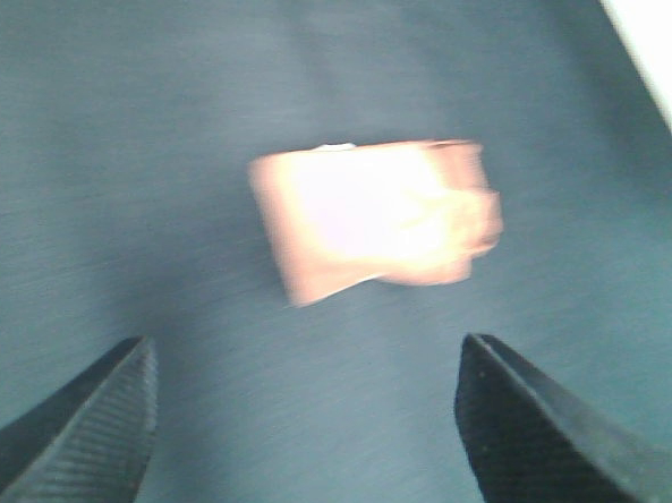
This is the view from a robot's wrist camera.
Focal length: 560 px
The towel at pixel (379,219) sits 45.5 centimeters from the camera.
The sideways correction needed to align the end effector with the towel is 6.3 centimeters right.
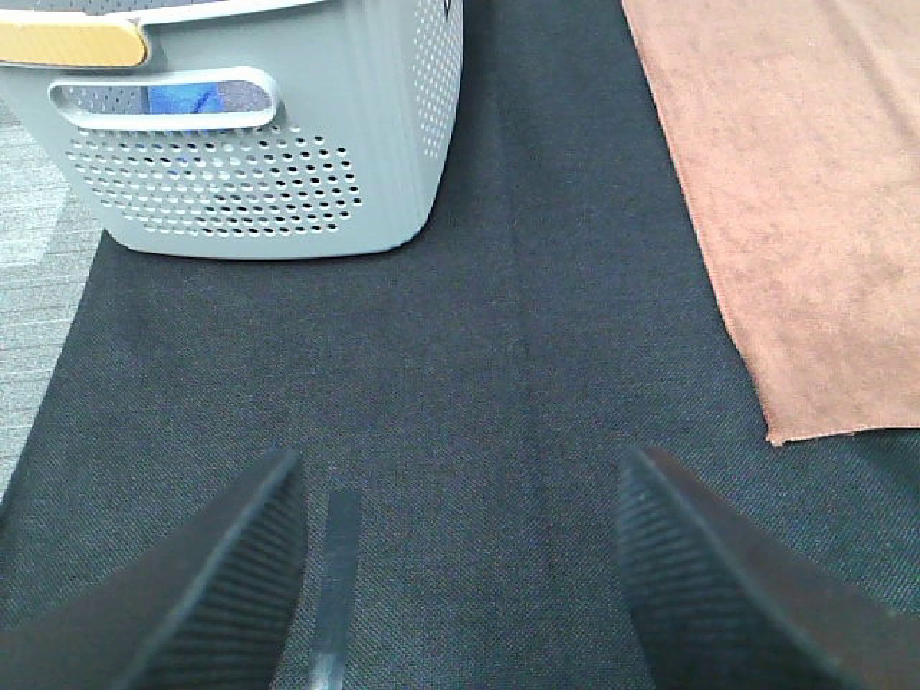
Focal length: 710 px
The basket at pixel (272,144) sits 37.9 centimeters from the camera.
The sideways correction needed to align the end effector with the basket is 9.4 centimeters left.
